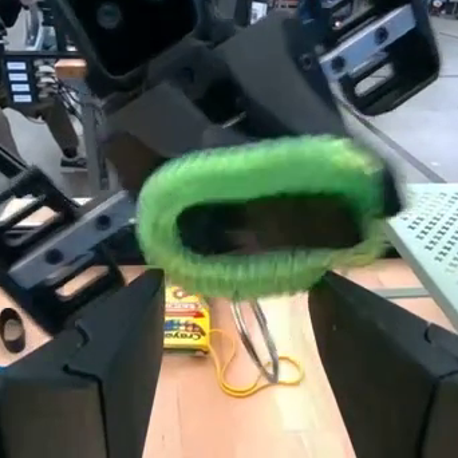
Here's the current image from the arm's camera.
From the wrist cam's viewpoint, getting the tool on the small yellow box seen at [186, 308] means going down.
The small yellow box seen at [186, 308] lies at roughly 50.1 cm from the camera.
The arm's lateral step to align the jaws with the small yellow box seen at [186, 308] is 2.9 cm to the left.
